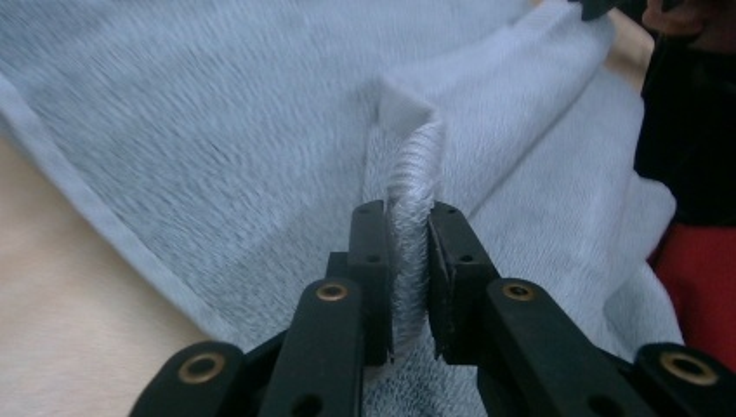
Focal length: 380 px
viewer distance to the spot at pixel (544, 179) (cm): 20.9
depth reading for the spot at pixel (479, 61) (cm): 20.4
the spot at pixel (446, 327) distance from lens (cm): 7.7
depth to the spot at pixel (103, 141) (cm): 12.5
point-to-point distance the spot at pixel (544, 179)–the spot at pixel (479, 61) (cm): 7.4
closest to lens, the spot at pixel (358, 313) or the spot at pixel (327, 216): spot at pixel (358, 313)
